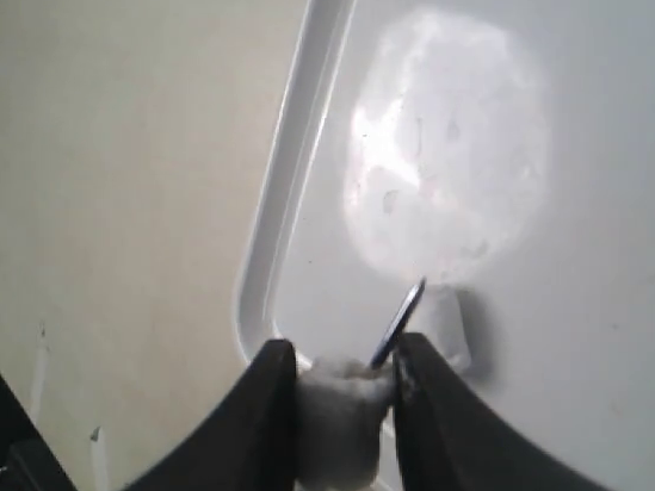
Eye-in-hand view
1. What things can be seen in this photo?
A pale tray on a beige surface, dark gripper fingers, a whitish object between them, a thin dark pointed piece and a small whitish lump on the tray.
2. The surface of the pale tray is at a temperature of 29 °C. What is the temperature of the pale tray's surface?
29 °C
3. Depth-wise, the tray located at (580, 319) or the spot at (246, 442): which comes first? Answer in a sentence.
It looks like the spot at (246, 442) is nearer.
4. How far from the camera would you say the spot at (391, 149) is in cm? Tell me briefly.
Roughly 22 cm.
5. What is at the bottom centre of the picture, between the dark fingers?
It is a whitish, blurry object held by the gripper, with a thin dark pointed piece beside its top.
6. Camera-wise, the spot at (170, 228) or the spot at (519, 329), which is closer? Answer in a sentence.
The spot at (519, 329) is closer to the camera.
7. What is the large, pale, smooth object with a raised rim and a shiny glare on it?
It looks like a light grey or white tray.
